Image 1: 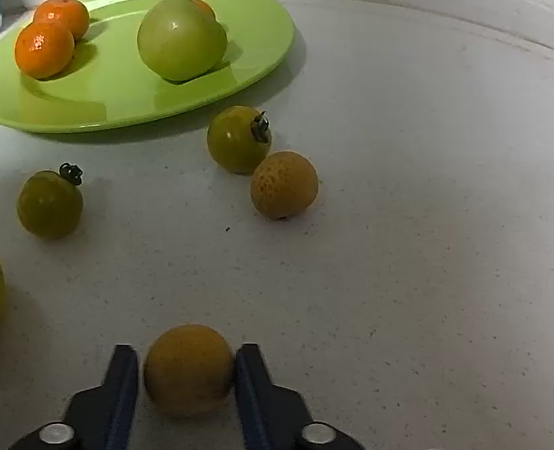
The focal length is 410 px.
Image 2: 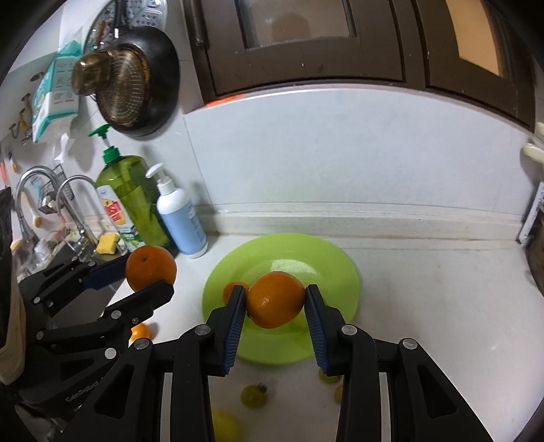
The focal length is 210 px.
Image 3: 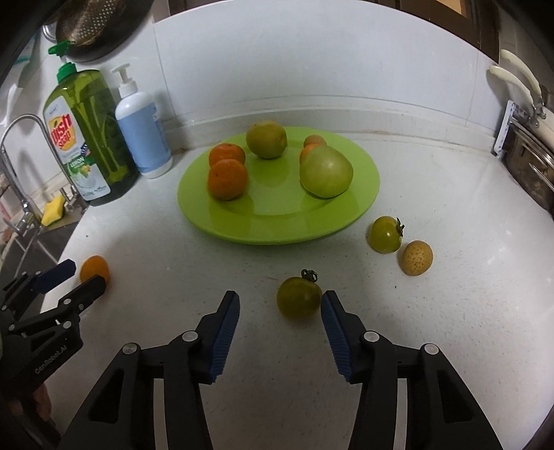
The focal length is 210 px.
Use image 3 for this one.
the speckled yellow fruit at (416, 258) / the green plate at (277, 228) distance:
11.1 centimetres
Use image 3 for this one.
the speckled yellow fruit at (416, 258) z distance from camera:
13.5 centimetres
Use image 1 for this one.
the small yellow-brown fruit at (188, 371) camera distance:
10.7 centimetres
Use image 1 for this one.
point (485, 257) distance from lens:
17.1 centimetres
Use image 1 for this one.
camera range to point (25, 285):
14.3 centimetres
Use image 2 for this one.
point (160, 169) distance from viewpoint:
29.0 centimetres
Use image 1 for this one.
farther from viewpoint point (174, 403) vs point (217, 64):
Point (217, 64)
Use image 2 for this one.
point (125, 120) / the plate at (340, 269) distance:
44.6 centimetres
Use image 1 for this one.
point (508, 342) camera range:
14.6 centimetres
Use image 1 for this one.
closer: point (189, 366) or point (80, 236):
Point (189, 366)
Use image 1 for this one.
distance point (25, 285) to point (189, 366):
8.8 centimetres
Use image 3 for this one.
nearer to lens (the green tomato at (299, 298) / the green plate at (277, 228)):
The green tomato
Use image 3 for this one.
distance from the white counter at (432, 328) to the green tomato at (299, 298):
10.6 centimetres
